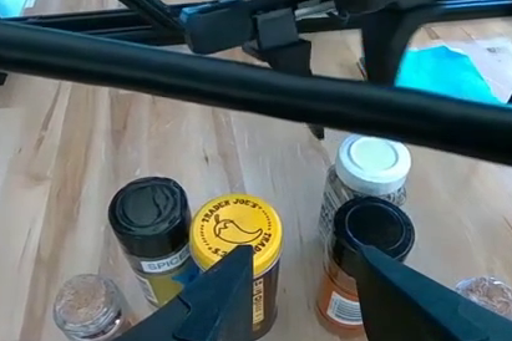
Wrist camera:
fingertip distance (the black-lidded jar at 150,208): 13.7 centimeters
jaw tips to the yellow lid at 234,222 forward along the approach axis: 10.0 centimeters
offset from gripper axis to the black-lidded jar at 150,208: 7.6 centimeters left, then 3.0 centimeters down
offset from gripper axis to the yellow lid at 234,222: 2.9 centimeters left, then 3.3 centimeters down
